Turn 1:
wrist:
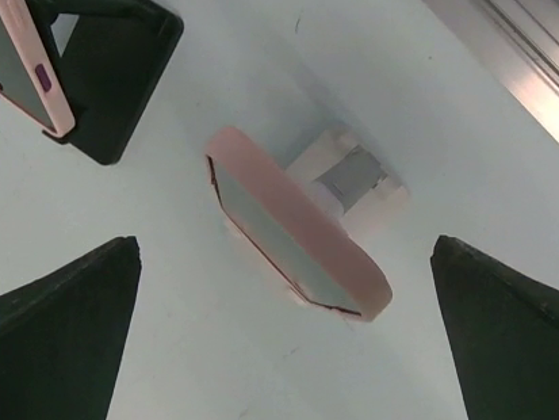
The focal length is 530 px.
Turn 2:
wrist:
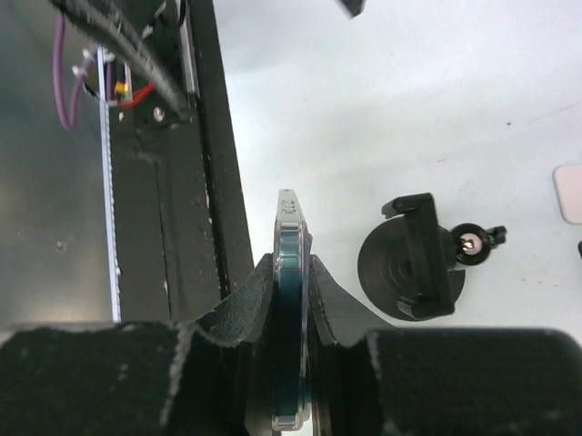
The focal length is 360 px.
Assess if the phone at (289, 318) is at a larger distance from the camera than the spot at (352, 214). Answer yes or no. no
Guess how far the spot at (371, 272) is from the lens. 38.1 centimetres
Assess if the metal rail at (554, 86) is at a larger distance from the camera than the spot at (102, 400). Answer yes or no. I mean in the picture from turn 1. yes
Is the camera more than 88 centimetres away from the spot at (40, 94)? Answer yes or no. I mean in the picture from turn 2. no
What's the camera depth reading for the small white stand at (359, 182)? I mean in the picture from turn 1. 32.3 centimetres
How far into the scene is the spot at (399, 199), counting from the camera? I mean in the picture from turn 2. 21.4 centimetres
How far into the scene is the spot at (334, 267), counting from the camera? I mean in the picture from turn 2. 39.4 centimetres
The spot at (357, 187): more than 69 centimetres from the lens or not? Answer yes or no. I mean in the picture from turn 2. no
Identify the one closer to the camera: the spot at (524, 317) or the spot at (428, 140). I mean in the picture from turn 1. the spot at (524, 317)
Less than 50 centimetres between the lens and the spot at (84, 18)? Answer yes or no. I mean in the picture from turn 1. yes
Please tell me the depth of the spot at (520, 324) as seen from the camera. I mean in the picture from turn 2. 36.4 centimetres
